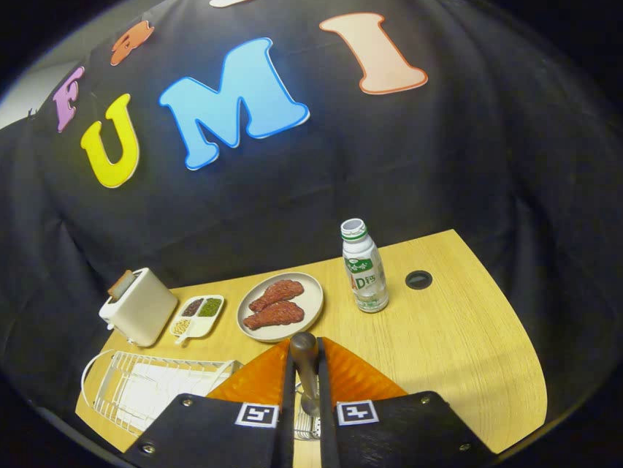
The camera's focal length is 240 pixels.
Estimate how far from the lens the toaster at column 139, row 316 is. roughly 47.4 centimetres
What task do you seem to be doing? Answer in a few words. Possibly preparing or serving food
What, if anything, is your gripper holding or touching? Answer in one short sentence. There is a dark, rounded metallic-looking object between the orange fingers, but I can't tell exactly what it is.
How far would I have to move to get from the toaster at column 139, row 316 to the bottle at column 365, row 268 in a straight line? roughly 58.0 centimetres
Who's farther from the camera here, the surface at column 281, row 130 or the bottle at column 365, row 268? the surface at column 281, row 130
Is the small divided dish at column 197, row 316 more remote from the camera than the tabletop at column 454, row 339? yes
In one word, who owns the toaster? Unknown
